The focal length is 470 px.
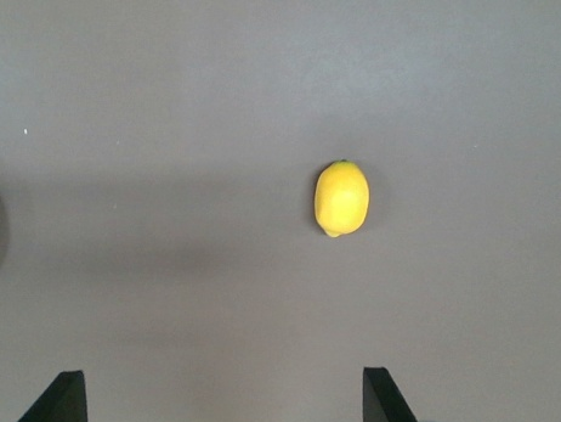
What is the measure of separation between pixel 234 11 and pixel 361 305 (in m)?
0.401

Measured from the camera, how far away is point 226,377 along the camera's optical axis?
0.646 m

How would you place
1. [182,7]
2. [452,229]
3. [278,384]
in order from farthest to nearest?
1. [278,384]
2. [452,229]
3. [182,7]

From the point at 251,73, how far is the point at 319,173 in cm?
14.7

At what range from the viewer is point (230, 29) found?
551 mm

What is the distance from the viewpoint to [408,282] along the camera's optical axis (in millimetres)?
621

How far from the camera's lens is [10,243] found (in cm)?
60.1

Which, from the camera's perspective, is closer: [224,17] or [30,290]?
[224,17]

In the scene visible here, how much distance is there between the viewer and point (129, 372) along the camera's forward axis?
0.643 m

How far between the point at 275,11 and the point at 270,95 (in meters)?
0.096

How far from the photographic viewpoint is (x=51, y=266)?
1.998 feet

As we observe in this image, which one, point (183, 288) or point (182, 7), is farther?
point (183, 288)

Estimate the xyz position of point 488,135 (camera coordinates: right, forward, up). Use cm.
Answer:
(25.3, 58.3, 9.2)

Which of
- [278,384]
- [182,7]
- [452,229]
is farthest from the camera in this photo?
[278,384]

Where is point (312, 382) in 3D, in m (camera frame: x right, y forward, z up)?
(0.043, 0.650, -0.235)

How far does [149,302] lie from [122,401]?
0.521 ft

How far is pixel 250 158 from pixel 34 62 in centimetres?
28.9

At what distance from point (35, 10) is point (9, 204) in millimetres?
245

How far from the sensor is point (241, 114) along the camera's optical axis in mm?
572

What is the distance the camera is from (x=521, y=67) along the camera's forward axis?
0.566 meters

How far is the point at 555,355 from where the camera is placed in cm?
64.6

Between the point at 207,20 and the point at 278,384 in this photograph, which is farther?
the point at 278,384

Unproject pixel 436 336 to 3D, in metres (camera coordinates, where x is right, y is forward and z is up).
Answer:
(0.207, 0.638, -0.167)
